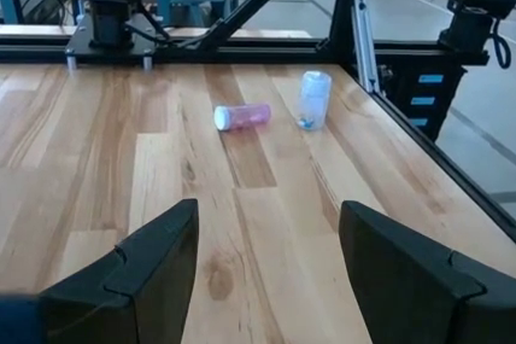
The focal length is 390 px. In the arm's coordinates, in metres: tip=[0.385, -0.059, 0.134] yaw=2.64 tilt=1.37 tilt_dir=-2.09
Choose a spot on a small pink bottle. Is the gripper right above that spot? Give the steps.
Small pink bottle: pixel (234, 117)
Spot straight below the gripper: below the picture
Gap right in the picture ≈ -0.011 m
Gap up in the picture ≈ 0.309 m
Picture right, in the arm's axes = (cos(yaw), sin(yaw)) = (cos(2.64), sin(2.64)) = (-0.877, 0.481)
Picture up, in the arm's axes = (-sin(yaw), cos(yaw)) = (-0.481, -0.877)
Move = gap right × picture right + gap up × picture up = -0.011 × (-0.877, 0.481) + 0.309 × (-0.481, -0.877) = (-0.139, -0.276) m
Target = tip + move = (0.385, -0.059) + (-0.139, -0.276) = (0.246, -0.335) m
Distance to move = √((-0.139)² + (-0.276)²) = 0.309 m
Lined up (within 0.02 m)? 0.309 ≥ 0.02, so no
